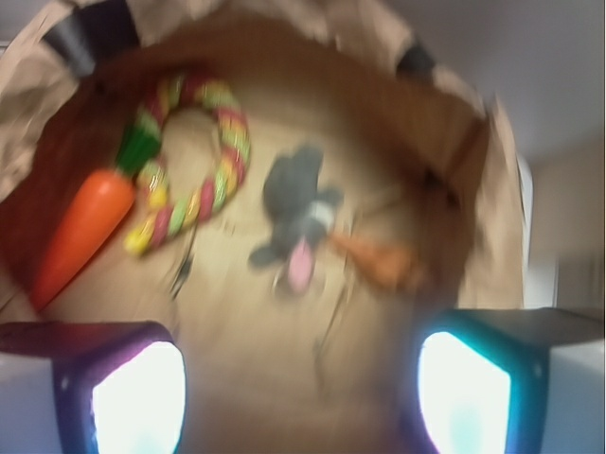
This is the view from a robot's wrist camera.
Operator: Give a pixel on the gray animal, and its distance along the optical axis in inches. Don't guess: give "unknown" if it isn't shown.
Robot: (296, 209), 7.5 inches
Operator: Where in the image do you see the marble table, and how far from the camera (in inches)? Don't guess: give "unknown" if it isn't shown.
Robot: unknown
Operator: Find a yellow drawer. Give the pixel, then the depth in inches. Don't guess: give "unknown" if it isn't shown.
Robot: unknown
